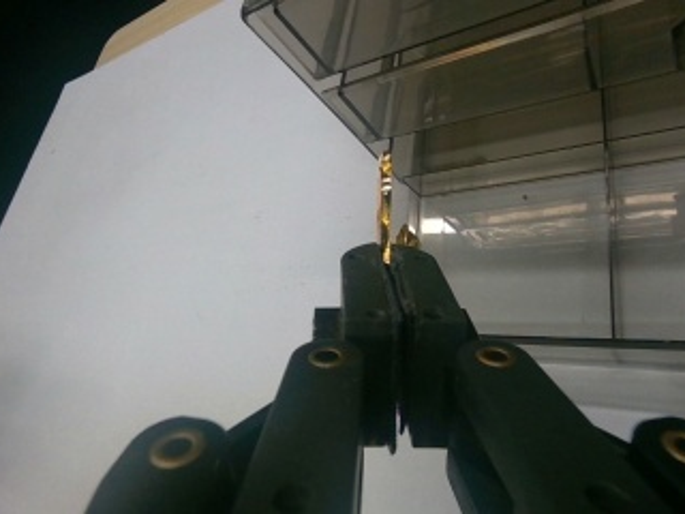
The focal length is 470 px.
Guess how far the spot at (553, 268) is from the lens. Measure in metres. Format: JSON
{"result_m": 0.157}
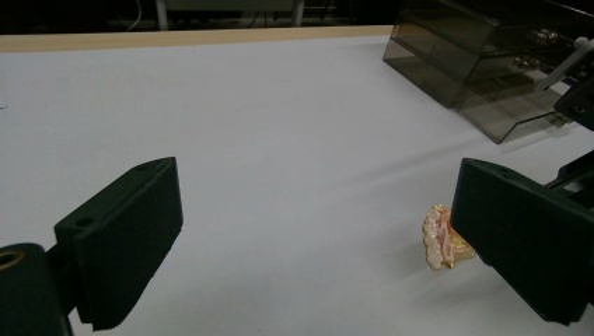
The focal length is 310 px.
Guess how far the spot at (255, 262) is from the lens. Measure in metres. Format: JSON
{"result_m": 0.189}
